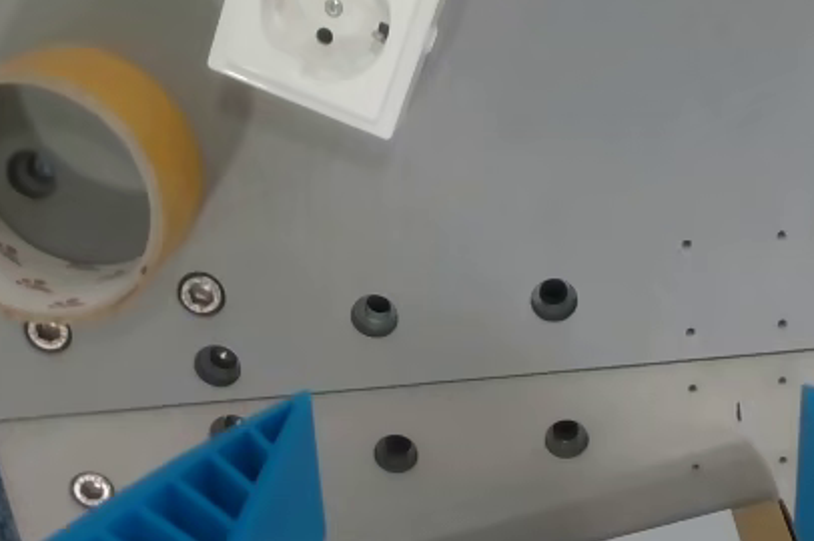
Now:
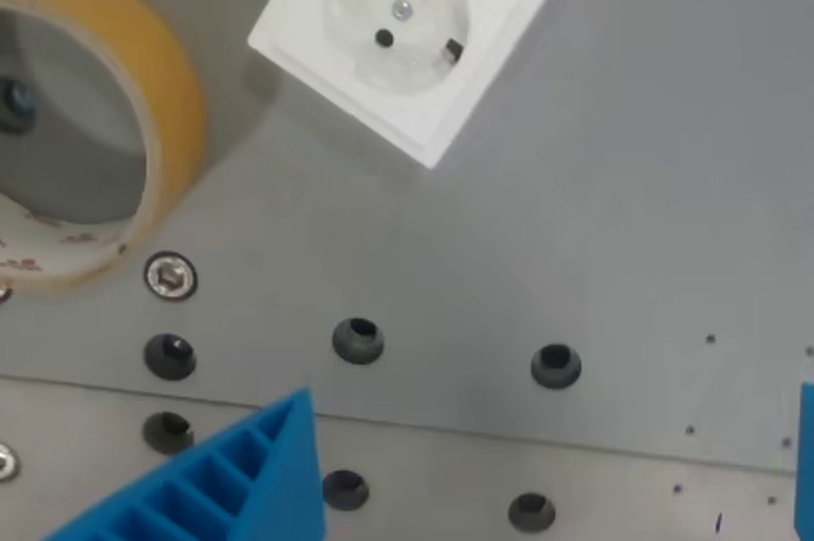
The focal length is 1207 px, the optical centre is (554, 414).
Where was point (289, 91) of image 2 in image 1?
[261, 105]
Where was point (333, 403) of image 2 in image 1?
[365, 377]
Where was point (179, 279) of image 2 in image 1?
[209, 295]
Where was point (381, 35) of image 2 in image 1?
[321, 33]
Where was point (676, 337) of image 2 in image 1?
[655, 247]
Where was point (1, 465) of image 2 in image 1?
[98, 494]
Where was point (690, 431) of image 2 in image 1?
[691, 332]
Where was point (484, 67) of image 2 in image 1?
[411, 37]
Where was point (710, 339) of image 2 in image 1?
[686, 244]
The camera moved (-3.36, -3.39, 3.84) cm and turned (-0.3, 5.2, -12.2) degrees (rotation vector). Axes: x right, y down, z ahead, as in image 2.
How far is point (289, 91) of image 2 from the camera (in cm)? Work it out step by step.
Same point in image 1: (261, 105)
Lens distortion: small
Without the rotation = (261, 105) rotated by (0.3, -5.2, 12.2) degrees = (218, 23)
Disparity in x = 218 - 289 = -71 px
Pixels from centre = 218 - 554 = -336 px
Depth = (focal length * move right - pixels from centre * move ahead) / disparity = (1207 * (-3.36) - (-336) * 3.84) / (-71) = (-4055.52 - (-1290.24)) / (-71) = -2765.28 / (-71) = 38.9 cm
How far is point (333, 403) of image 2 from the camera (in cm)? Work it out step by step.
Same point in image 1: (365, 377)
Lens distortion: small
Without the rotation = (365, 377) rotated by (0.3, -5.2, 12.2) degrees = (265, 318)
Disparity in y = 318 - 403 = -85 px
Pixels from centre = 318 - 414 = -96 px
Depth = (focal length * move down - pixels from centre * move ahead) / disparity = (1207 * (-3.39) - (-96) * 3.84) / (-85) = (-4091.73 - (-368.64)) / (-85) = -3723.09 / (-85) = 43.8 cm
